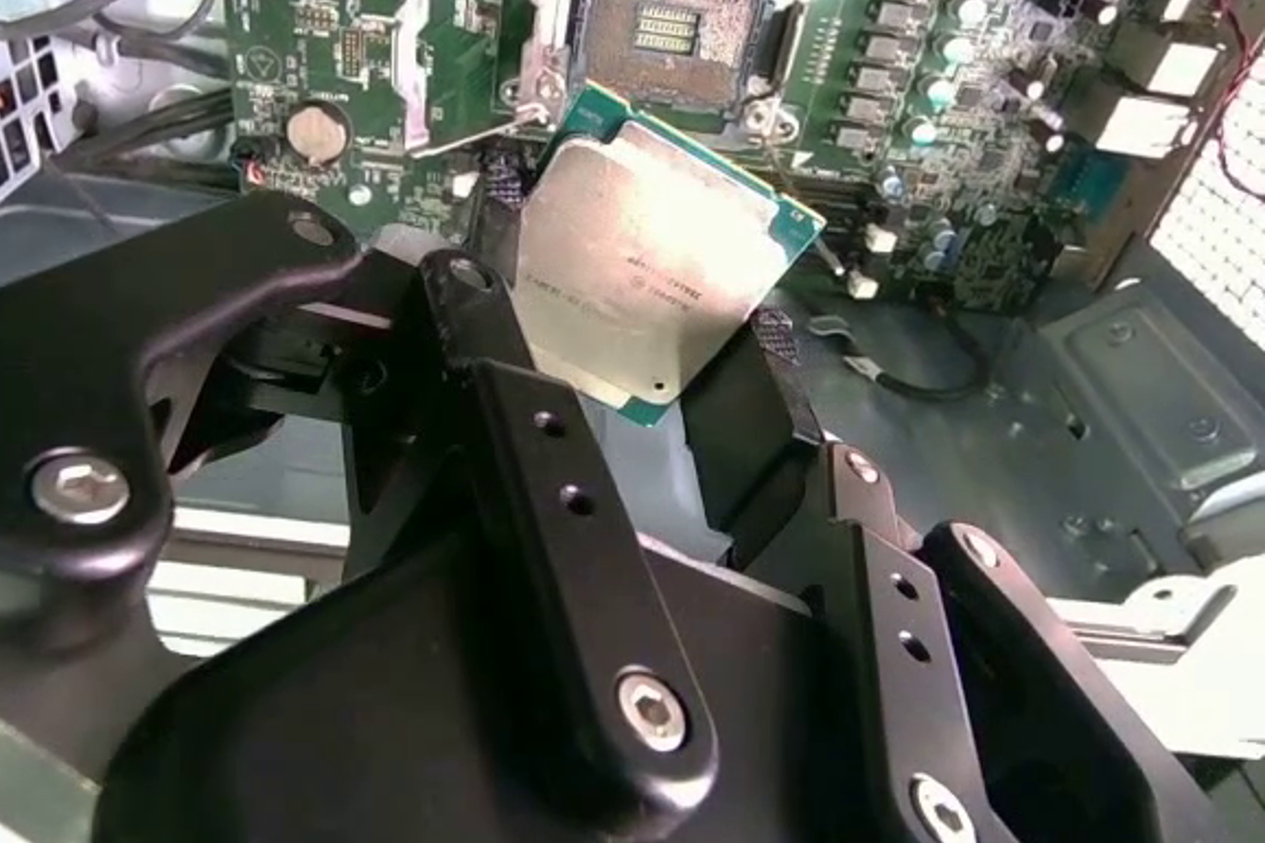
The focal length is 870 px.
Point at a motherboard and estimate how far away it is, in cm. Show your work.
Position in the image: (937, 22)
Edge pixels: (235, 63), (1233, 63)
Span in pixels = 1233 - 235 = 998 px
Real span ~ 31.1 cm
Depth = focal length * real span / span in pixels = 870 * 31.1 / 998 = 27.1 cm
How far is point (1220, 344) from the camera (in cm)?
24.4
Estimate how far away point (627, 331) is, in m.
0.151
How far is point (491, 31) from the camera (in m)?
0.283
